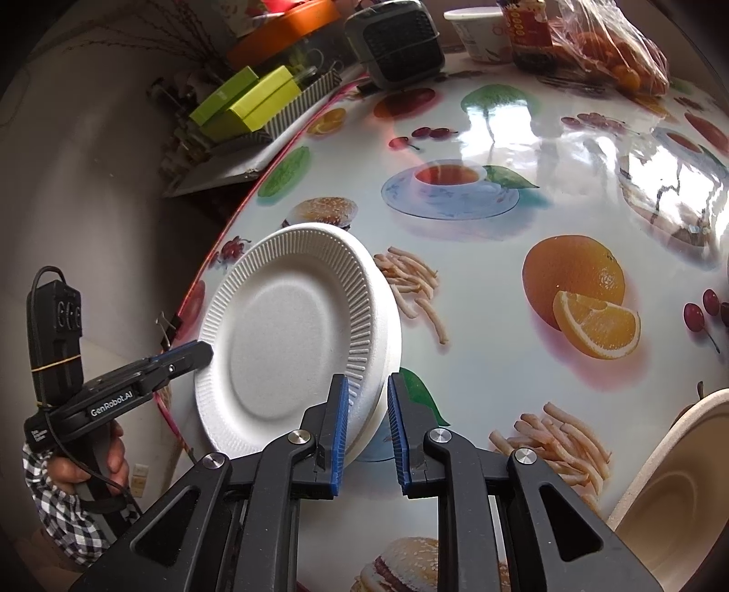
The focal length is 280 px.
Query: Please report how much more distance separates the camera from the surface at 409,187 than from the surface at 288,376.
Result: 4.5 centimetres.
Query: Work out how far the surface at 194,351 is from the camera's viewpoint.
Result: 18.5 centimetres.
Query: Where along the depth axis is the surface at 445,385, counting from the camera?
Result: 13.5 centimetres.
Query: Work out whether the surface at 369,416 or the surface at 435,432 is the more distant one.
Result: The surface at 369,416.
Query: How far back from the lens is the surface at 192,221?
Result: 91.2 centimetres.
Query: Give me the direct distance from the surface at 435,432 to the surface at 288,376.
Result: 10.7 centimetres.
